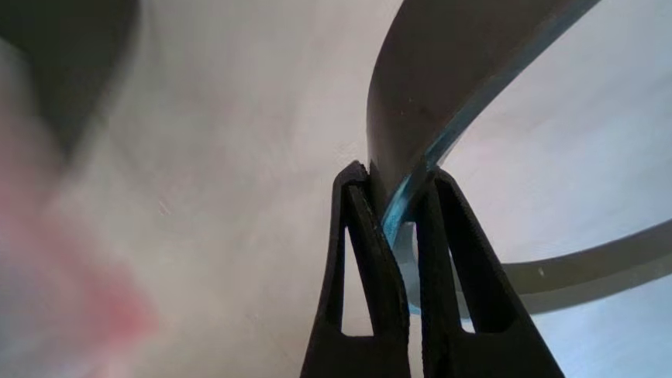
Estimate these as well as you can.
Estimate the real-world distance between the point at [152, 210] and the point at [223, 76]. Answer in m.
around 0.134 m
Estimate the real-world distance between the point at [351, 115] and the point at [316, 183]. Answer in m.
around 0.066 m
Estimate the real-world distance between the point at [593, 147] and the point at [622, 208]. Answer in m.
around 0.079 m
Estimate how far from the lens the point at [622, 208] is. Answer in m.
around 0.422 m
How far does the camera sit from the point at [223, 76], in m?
around 0.338 m
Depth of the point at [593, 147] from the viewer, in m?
around 0.382 m
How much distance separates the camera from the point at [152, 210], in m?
around 0.406 m
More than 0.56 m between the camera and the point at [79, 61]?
no
